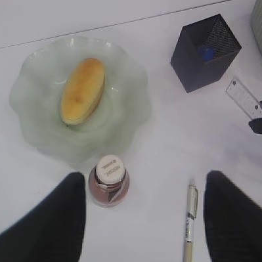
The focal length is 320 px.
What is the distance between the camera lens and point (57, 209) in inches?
3.62

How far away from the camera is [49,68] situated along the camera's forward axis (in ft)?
1.788

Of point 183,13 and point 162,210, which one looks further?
point 183,13

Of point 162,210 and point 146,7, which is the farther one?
point 146,7

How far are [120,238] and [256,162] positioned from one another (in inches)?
10.15

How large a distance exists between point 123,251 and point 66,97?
0.807 feet

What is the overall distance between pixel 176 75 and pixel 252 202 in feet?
1.688

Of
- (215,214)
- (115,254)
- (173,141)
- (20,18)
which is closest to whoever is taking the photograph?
(215,214)

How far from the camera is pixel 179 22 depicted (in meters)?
0.631

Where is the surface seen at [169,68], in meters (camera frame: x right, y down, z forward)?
(0.071, -0.117, 0.596)

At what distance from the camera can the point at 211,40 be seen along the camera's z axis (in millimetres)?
549

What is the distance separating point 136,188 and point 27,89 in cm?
23.5

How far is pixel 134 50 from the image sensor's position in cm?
60.3

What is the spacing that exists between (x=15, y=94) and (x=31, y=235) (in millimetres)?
457

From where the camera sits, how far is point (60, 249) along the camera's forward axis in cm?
9.0

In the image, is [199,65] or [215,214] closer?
[215,214]

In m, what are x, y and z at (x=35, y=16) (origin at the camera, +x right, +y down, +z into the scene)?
(-0.181, -0.219, 0.610)

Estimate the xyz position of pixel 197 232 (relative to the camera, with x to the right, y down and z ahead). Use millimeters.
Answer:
(102, 155, 508)

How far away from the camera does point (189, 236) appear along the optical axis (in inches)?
19.59

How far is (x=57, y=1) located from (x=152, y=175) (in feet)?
1.255

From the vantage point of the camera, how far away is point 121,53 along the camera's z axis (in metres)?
0.539

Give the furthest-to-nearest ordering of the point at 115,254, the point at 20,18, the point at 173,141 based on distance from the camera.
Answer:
the point at 20,18 > the point at 173,141 > the point at 115,254

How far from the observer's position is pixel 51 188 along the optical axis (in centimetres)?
51.4
